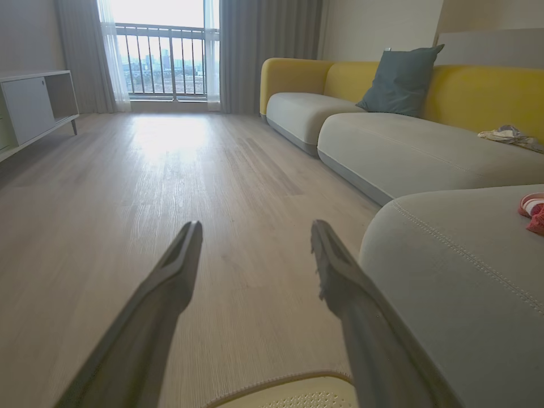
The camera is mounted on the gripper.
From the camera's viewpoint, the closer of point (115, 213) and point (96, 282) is point (96, 282).
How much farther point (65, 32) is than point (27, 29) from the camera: 54.3 cm.
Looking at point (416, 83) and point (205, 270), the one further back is point (416, 83).
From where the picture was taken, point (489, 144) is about 104.4 cm away.
